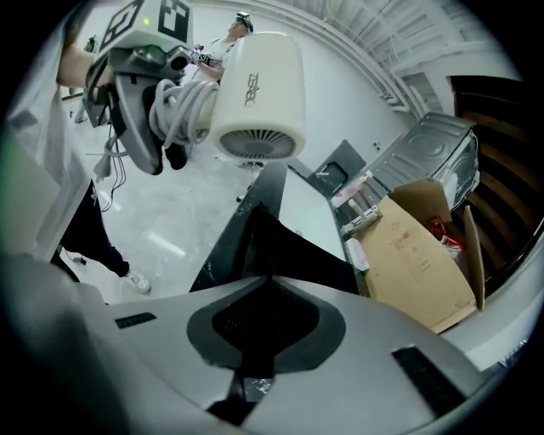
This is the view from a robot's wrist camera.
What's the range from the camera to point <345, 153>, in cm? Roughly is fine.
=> Roughly 197 cm.
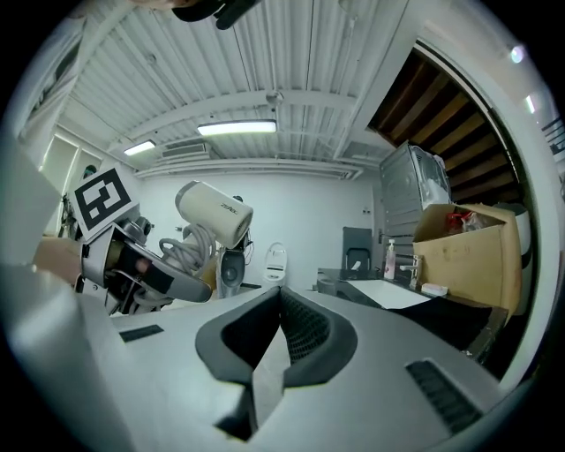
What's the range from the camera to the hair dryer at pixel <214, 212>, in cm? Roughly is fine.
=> Roughly 17 cm.
